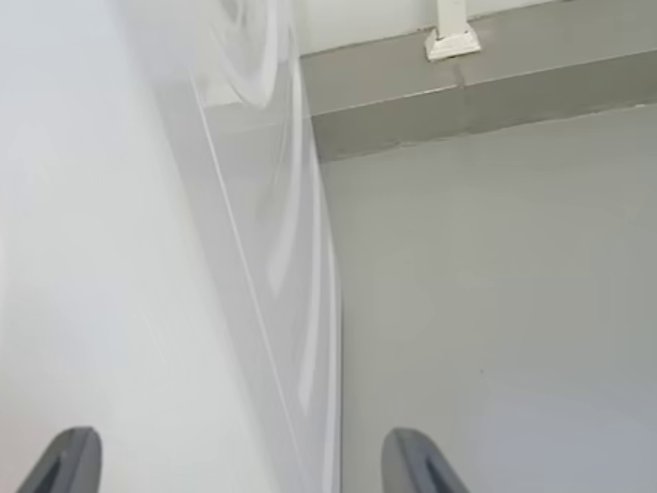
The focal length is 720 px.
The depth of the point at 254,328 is 0.31 m.
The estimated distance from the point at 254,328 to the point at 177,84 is 0.11 m.
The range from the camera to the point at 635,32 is 0.94 m.
